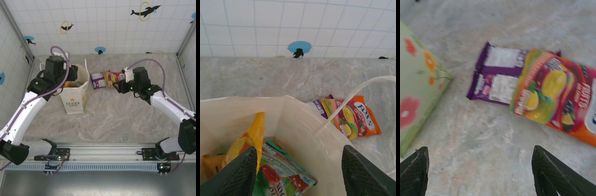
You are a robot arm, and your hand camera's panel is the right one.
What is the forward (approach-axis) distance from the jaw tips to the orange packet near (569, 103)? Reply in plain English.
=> 14.4 centimeters or so.
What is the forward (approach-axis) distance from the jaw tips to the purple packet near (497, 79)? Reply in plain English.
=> 22.1 centimeters or so.
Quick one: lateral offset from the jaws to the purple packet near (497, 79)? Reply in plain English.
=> My estimate is 3.2 centimeters right.
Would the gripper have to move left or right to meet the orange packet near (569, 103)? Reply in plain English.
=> Easy: right.
